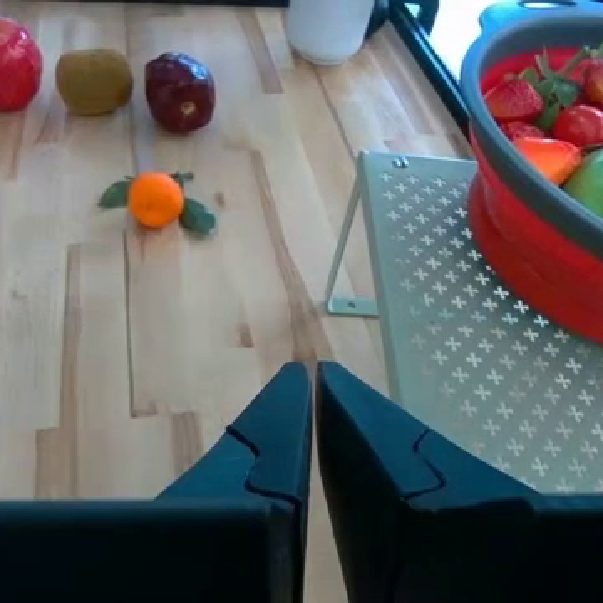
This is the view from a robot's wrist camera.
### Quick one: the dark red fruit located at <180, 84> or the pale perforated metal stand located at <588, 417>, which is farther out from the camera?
The dark red fruit

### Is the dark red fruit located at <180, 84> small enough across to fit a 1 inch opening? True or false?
False

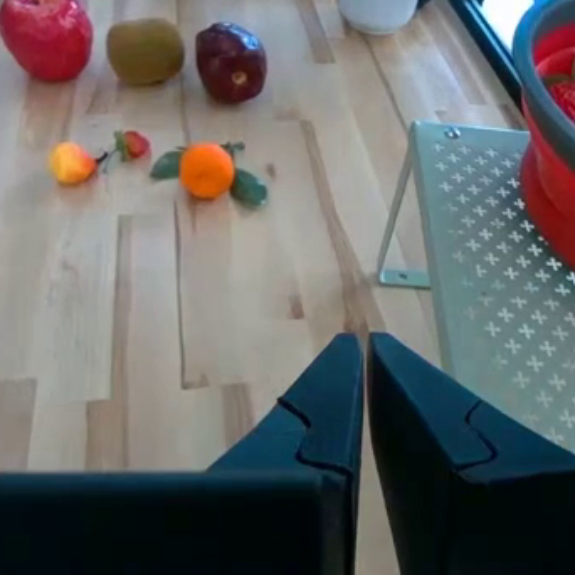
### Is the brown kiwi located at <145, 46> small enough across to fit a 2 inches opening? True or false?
False

